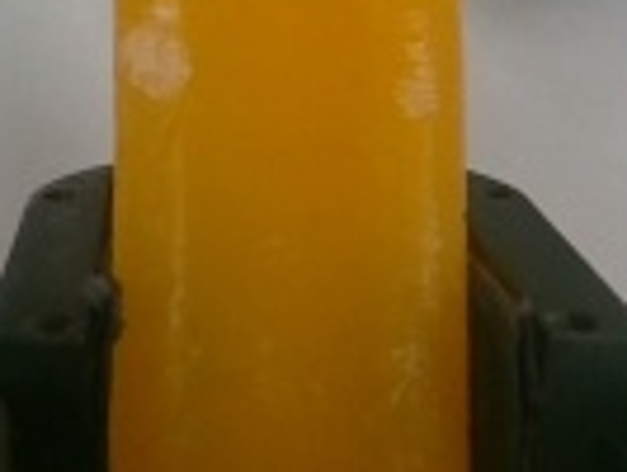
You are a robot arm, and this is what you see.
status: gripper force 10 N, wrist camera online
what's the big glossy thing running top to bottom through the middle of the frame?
It looks like a smooth yellow-orange bar or block, though its exact identity isn't clear.
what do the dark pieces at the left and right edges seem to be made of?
Probably dark plastic
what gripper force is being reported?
The reported gripper force is 10 N.
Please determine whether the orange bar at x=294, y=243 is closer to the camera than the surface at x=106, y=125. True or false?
true
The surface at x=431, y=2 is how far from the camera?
8.5 cm
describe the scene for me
A shiny yellow-orange object fills the middle of the view, running from the top edge to the bottom. Dark gripper jaws sit on its left and right, and the background is plain pale grey.
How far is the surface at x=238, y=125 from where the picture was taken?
8.2 cm
